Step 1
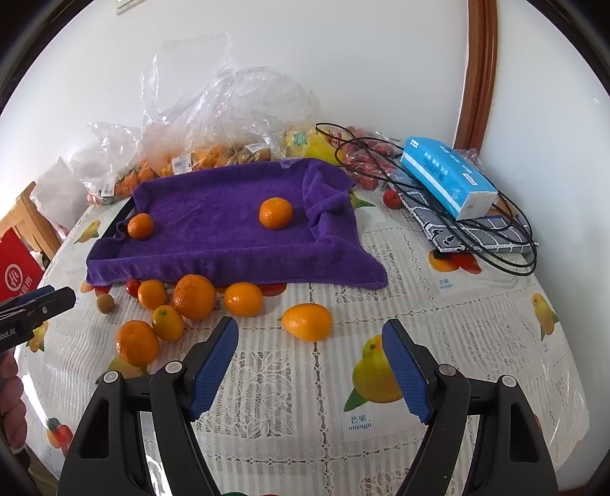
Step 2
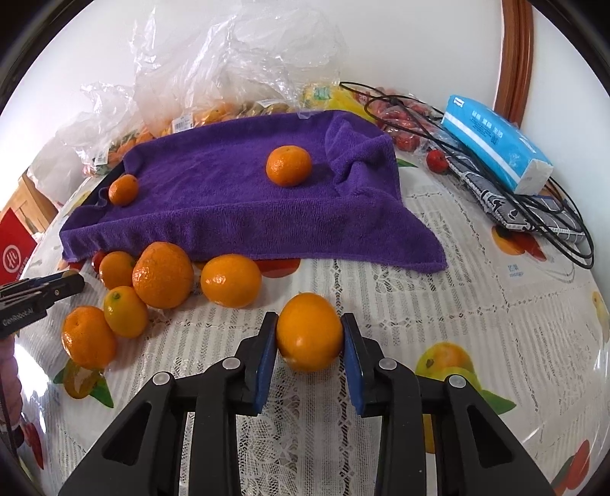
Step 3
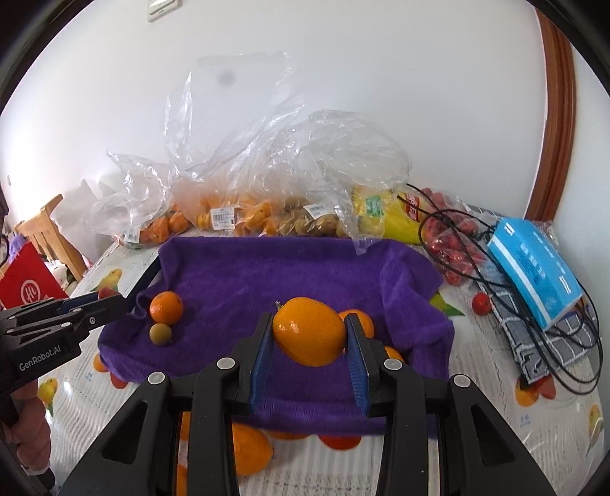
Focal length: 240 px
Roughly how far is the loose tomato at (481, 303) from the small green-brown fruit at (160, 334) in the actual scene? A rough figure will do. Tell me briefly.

36 cm

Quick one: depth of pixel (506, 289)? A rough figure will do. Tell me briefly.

Looks like 22 cm.

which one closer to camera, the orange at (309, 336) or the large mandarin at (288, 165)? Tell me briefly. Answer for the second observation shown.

Closer: the orange

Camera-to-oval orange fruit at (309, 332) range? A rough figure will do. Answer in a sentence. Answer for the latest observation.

The camera is 10 cm from the oval orange fruit at (309, 332).

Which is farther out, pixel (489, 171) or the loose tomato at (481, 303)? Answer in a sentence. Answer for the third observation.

Pixel (489, 171) lies farther out.

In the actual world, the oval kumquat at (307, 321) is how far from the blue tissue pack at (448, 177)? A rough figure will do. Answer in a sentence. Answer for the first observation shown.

That's roughly 27 cm.

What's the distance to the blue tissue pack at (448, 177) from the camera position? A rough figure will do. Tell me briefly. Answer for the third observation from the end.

Roughly 27 cm from the viewpoint.

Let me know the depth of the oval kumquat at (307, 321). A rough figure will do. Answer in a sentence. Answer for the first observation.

The depth is 18 cm.

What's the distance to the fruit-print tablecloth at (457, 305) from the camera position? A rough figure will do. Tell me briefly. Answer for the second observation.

Approximately 13 cm.

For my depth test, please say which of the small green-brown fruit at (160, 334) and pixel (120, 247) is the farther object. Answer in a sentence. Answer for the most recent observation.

Pixel (120, 247) is further away.

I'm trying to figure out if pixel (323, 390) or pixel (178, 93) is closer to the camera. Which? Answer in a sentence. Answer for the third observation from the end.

Pixel (323, 390) is in front.

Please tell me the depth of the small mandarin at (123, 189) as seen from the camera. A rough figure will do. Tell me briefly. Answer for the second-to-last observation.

20 cm, roughly.

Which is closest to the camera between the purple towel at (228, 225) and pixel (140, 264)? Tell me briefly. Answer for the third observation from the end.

Going with pixel (140, 264).

